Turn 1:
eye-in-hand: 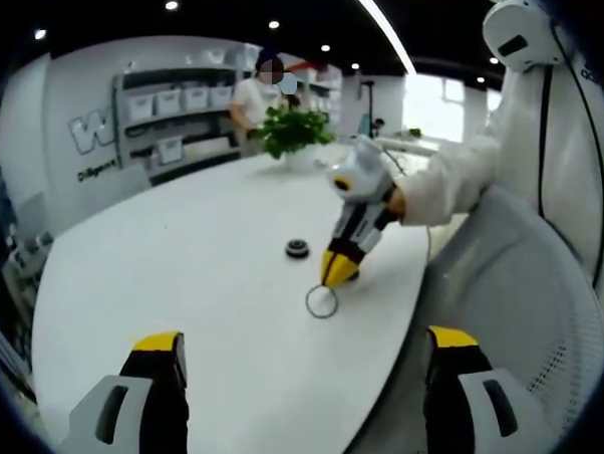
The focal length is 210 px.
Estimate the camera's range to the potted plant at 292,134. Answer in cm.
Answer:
83.6 centimeters
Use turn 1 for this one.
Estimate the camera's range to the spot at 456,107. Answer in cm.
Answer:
342.1 centimeters
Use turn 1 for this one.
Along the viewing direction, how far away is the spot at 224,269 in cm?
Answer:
35.2 centimeters
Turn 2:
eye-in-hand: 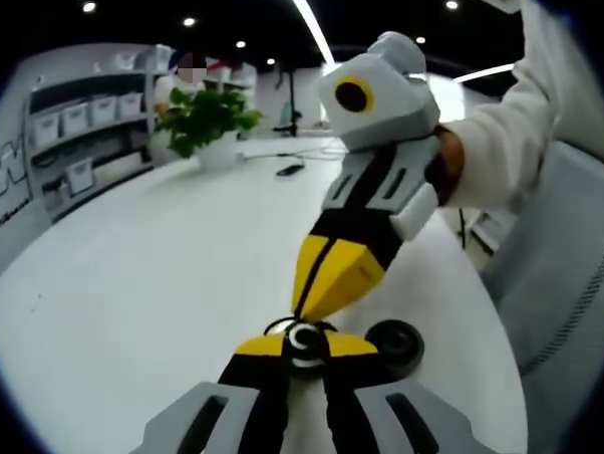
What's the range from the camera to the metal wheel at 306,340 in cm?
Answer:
12.1 centimeters
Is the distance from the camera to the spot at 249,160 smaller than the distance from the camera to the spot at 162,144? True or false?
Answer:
true
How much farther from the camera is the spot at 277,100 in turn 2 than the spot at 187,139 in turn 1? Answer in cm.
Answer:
211.5 centimeters
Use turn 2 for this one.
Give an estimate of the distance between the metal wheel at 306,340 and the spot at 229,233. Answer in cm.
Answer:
19.5 centimeters
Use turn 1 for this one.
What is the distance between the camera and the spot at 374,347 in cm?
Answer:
21.4 centimeters
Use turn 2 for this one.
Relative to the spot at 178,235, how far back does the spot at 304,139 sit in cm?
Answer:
124.5 centimeters
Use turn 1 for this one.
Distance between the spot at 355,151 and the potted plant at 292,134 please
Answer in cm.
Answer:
66.3 centimeters
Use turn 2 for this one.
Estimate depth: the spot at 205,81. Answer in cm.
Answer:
242.2 centimeters
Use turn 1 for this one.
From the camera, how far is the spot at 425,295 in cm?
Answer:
30.0 centimeters
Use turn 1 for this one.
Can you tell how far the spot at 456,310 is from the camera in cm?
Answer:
20.7 centimeters
